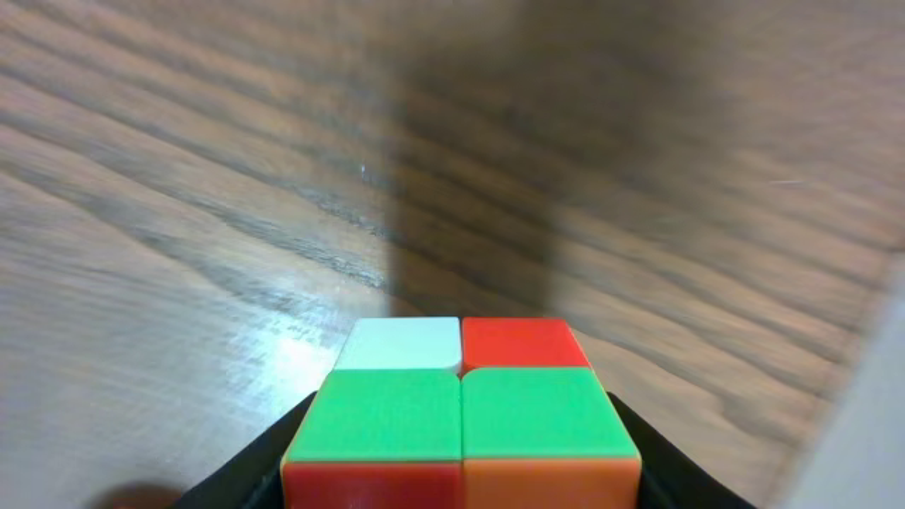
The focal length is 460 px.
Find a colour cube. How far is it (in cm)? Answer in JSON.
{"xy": [504, 439], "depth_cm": 6.6}
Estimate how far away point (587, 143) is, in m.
0.137
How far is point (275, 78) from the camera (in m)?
0.128
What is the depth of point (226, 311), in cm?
14.1
